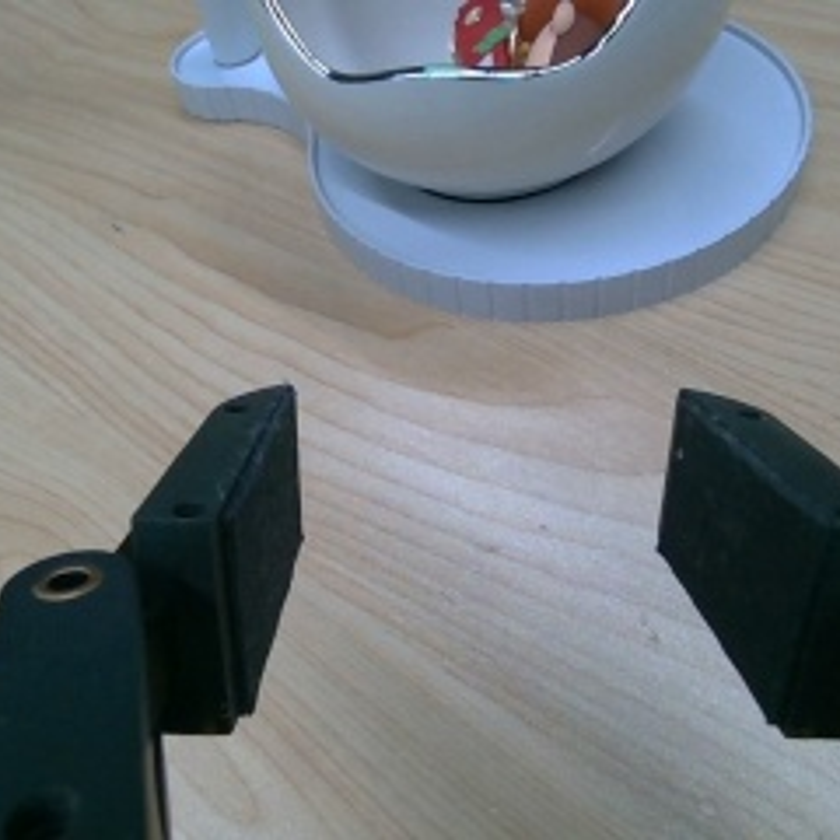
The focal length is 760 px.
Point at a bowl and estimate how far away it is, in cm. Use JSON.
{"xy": [467, 131], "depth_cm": 19.1}
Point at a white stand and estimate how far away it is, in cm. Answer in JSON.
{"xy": [589, 250], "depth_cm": 22.0}
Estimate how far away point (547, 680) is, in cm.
16.5
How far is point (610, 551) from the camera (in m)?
0.18
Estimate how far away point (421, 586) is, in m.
0.18
